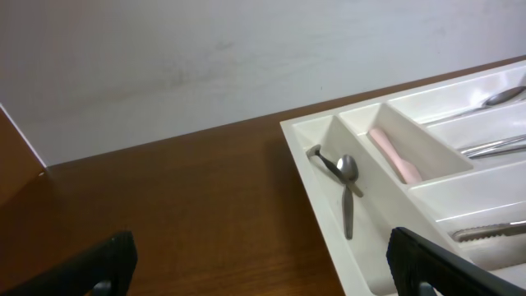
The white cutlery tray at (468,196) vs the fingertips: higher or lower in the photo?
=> higher
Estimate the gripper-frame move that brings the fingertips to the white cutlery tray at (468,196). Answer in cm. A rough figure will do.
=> 21 centimetres right, 9 centimetres down and 15 centimetres forward
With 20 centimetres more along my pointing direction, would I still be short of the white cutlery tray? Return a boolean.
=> false
